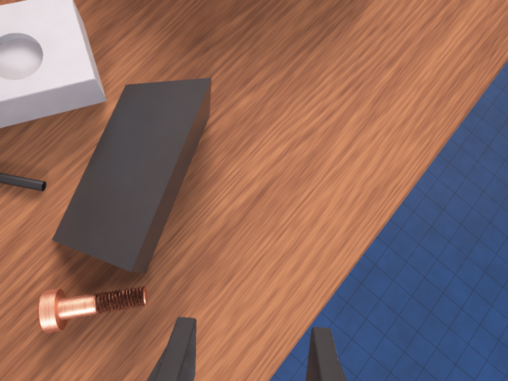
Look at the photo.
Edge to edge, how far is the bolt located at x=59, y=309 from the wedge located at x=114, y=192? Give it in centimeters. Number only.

0.7

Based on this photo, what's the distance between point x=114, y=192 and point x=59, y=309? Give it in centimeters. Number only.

7.0

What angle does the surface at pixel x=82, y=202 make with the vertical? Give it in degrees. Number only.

48

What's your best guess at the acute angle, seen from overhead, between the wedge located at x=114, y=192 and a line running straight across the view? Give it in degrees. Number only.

71

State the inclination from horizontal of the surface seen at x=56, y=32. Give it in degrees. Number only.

0

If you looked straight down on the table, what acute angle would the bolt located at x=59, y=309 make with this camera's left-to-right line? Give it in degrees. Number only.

9

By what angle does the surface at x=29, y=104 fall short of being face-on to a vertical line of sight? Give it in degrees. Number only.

90

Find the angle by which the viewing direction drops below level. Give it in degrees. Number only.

76

